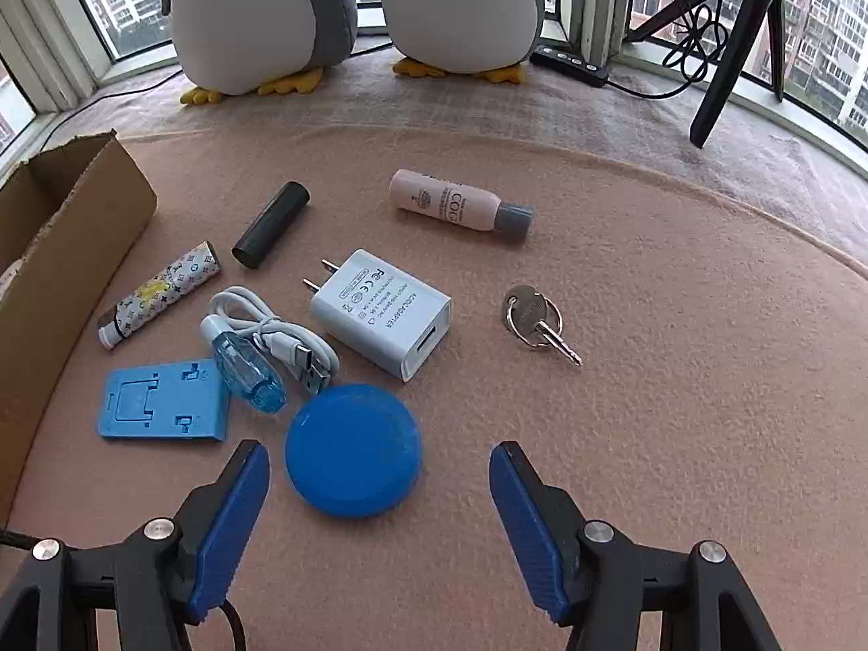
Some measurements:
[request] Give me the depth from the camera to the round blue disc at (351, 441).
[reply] approx. 0.143 meters
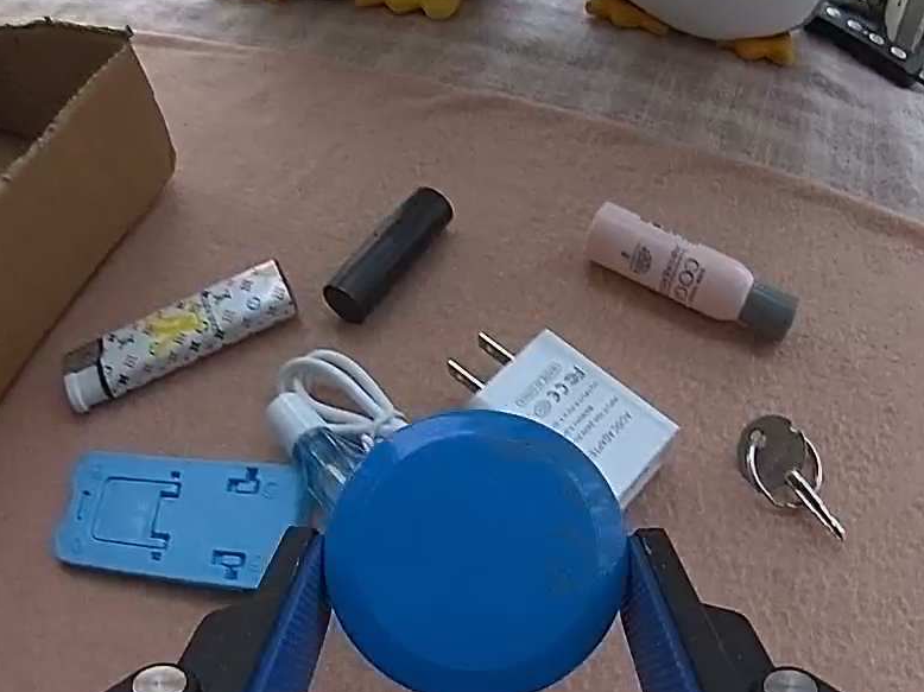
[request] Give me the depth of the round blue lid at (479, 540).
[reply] approx. 0.106 meters
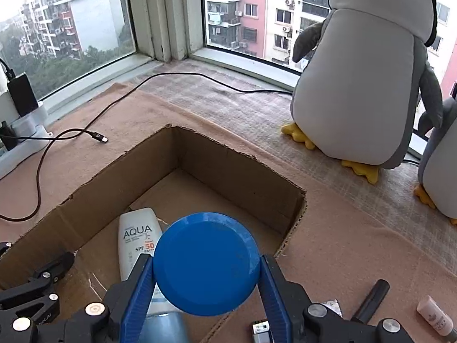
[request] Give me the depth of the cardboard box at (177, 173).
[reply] approx. 0.303 meters
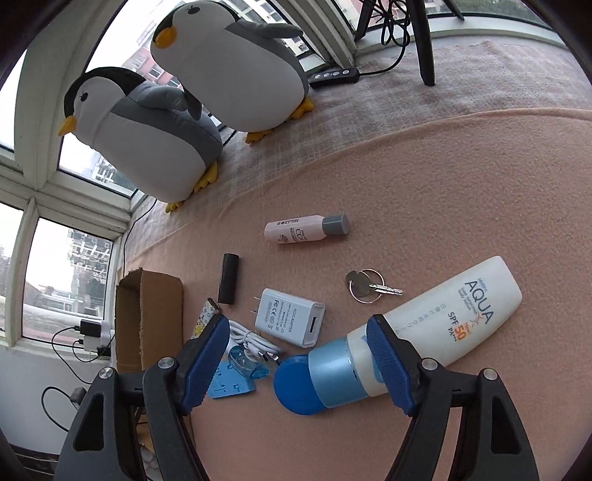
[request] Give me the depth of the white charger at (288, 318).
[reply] approx. 0.162 meters
